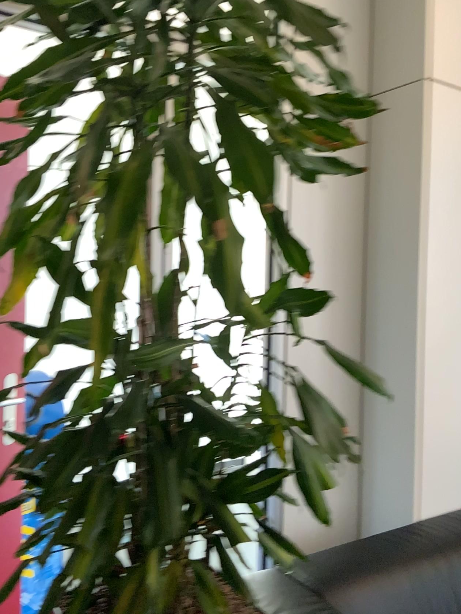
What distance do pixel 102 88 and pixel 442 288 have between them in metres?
1.46

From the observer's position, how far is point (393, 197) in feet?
6.76

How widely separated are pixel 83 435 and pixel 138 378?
0.76 ft

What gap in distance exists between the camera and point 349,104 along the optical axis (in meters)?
1.08

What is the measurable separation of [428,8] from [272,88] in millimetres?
1306

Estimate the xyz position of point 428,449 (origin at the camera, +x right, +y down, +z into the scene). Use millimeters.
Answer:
(688, 494, 2031)

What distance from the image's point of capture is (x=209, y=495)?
109 cm

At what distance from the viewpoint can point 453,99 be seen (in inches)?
80.4

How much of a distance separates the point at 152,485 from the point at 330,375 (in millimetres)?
1143

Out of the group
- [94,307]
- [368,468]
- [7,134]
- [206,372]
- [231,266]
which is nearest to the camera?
[231,266]

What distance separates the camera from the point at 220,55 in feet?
3.23

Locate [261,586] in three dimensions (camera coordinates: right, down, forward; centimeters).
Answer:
(8, 71, 150)

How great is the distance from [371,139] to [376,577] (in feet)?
4.77

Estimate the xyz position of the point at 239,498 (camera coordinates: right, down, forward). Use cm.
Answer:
(2, 35, 107)

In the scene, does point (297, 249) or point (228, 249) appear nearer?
point (228, 249)

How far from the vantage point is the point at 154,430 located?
114 centimetres

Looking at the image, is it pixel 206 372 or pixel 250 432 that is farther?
pixel 206 372

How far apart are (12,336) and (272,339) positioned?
2.97ft

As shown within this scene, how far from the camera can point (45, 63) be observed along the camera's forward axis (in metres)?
0.99

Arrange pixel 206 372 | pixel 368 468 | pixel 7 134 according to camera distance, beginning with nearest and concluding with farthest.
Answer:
1. pixel 206 372
2. pixel 7 134
3. pixel 368 468

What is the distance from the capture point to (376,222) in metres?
2.11

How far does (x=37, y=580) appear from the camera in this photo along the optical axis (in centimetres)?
209

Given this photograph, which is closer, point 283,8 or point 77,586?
point 283,8
